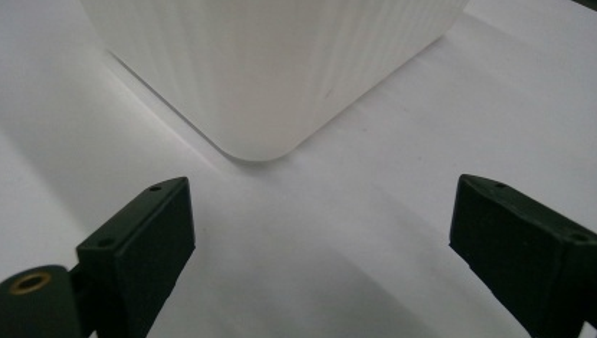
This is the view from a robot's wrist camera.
pixel <56, 158> camera range: 4.9 in.
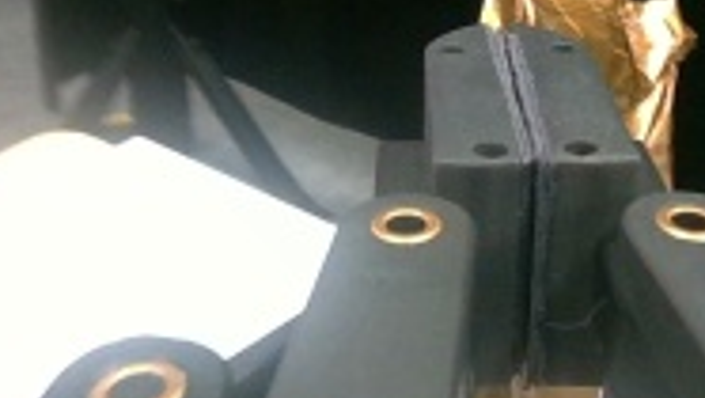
pixel <96, 180> camera range: 19.0 in.
